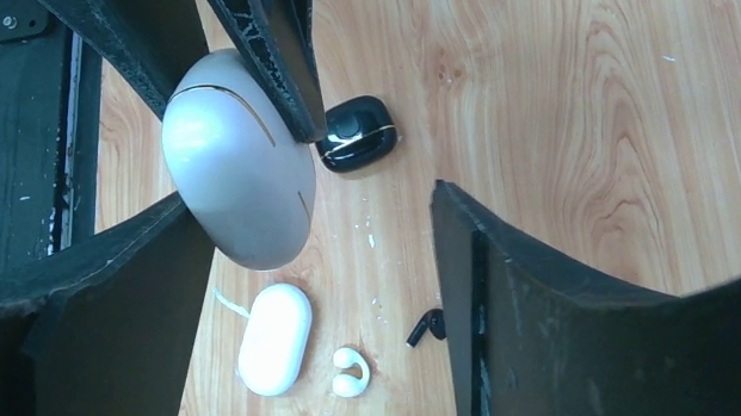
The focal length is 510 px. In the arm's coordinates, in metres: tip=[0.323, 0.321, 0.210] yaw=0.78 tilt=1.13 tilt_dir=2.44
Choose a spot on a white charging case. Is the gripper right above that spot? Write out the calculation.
White charging case: at (239, 165)
Spot straight below the gripper: (320, 194)
Gap right in the image ≈ -0.007 m
Gap up in the image ≈ 0.001 m
Image right, in the arm's axes = (cos(yaw), sin(yaw)) = (cos(0.78), sin(0.78)) = (0.711, 0.703)
Image up, in the arm's axes = (-sin(yaw), cos(yaw)) = (-0.703, 0.711)
Move = gap right × image right + gap up × image up = -0.007 × (0.711, 0.703) + 0.001 × (-0.703, 0.711) = (-0.006, -0.004) m
New position = tip + move = (0.323, 0.321) + (-0.006, -0.004) = (0.317, 0.317) m
Distance to move = √((-0.006)² + (-0.004)²) = 0.007 m
Lined up (within 0.02 m)? 0.007 < 0.02, so yes
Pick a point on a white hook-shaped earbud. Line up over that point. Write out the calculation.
White hook-shaped earbud: at (347, 385)
Spot straight below the gripper: (320, 194)
Gap right in the image ≈ -0.026 m (measured parallel to the ground, though from here the point appears right of the landing spot)
Gap up in the image ≈ -0.092 m
Image right, in the arm's axes = (cos(yaw), sin(yaw)) = (cos(0.78), sin(0.78)) = (0.711, 0.703)
Image up, in the arm's axes = (-sin(yaw), cos(yaw)) = (-0.703, 0.711)
Move = gap right × image right + gap up × image up = -0.026 × (0.711, 0.703) + (-0.092) × (-0.703, 0.711) = (0.046, -0.084) m
New position = tip + move = (0.323, 0.321) + (0.046, -0.084) = (0.369, 0.237) m
Distance to move = √(0.046² + (-0.084)²) = 0.096 m
Lined up before moving (within 0.02 m)? 0.096 ≥ 0.02, so no
